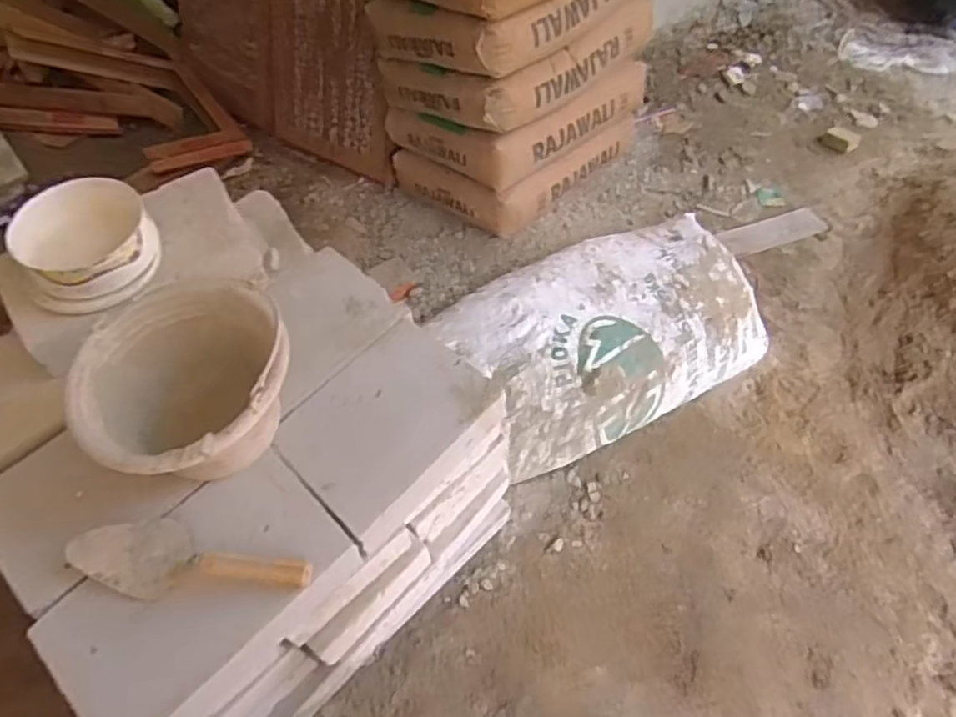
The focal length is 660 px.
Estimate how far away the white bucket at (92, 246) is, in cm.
91.4
